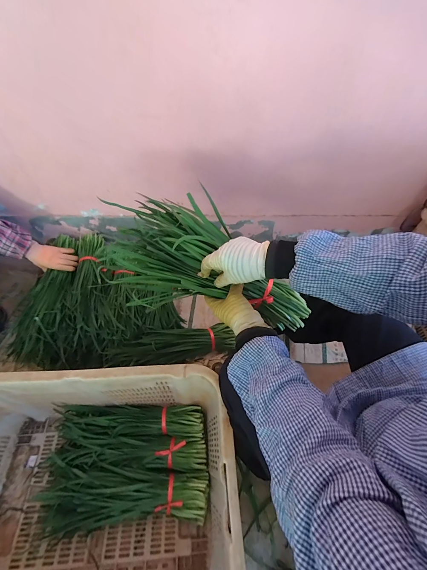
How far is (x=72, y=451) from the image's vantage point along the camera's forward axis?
24.92 inches

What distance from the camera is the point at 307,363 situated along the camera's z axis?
0.857m

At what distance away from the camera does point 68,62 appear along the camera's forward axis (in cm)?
51.6

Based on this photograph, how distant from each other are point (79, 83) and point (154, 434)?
895mm

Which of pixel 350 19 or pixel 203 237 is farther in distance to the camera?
pixel 350 19

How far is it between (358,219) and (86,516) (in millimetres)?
1189

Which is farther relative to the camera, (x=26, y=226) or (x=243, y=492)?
(x=26, y=226)

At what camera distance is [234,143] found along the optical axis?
2.239ft

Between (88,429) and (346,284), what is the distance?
28.61 inches

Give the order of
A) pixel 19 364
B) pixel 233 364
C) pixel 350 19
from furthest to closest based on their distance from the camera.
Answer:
pixel 19 364 > pixel 350 19 > pixel 233 364

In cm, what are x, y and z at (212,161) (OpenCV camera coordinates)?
(-0.3, -36.9, 71.1)

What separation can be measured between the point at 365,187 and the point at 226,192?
0.471 meters

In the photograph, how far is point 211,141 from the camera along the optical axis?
66.8cm

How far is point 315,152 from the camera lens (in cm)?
72.9

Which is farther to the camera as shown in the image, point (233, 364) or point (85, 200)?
point (85, 200)

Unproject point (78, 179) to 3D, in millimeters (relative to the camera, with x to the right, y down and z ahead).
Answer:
(-421, -329, 745)

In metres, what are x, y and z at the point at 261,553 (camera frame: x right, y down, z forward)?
(0.119, 0.666, 0.594)

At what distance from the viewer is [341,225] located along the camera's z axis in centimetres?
91.2

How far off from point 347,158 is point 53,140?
86.2cm

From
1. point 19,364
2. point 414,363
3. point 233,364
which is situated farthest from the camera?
point 19,364

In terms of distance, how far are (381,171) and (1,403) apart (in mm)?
1256

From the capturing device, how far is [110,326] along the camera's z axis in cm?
76.4

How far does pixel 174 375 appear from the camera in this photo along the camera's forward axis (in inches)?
20.06
